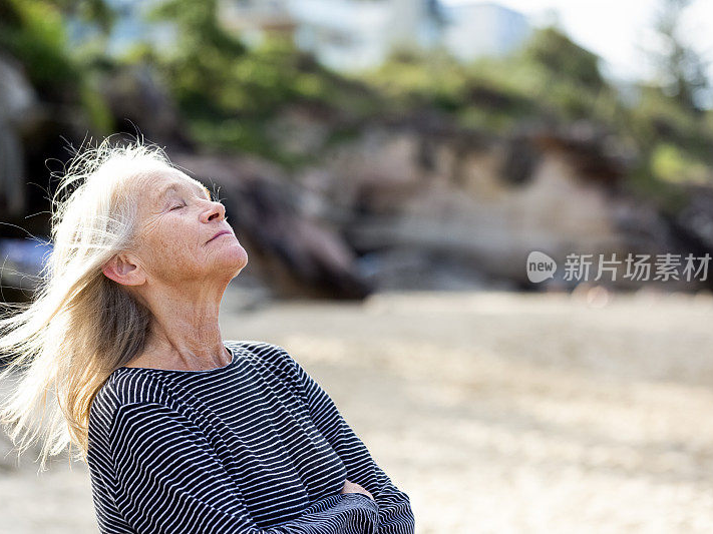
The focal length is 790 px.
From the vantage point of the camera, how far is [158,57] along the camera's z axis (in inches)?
915

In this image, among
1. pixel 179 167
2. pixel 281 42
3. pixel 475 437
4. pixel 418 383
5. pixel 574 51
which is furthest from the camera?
pixel 574 51

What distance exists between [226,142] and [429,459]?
1736 cm

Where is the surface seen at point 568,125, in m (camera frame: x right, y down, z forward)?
(7.39, -4.94, 27.55)

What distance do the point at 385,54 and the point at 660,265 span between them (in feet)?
102

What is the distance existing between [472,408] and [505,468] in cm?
190

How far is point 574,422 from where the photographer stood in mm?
6735

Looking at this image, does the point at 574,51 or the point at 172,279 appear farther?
the point at 574,51

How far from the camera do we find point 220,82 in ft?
79.5

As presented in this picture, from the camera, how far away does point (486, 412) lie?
7115mm

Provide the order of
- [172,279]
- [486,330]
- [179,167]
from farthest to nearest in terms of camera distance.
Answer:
[486,330] → [179,167] → [172,279]

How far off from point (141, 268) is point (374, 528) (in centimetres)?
66

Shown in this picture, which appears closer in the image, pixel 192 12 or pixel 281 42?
pixel 192 12

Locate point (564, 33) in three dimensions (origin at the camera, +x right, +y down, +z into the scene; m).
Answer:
(9.14, -10.29, 34.76)

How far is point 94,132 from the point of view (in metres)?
11.8

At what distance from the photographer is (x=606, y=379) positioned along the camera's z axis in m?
8.62

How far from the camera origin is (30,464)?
4566 mm

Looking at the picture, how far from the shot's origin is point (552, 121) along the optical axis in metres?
28.5

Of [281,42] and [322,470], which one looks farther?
[281,42]

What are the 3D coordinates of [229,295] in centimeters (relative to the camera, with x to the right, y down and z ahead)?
(-220, 48, 1355)

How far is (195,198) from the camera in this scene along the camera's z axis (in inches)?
59.0

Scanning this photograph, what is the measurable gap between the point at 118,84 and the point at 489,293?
12.0 meters

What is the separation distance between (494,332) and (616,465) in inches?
232
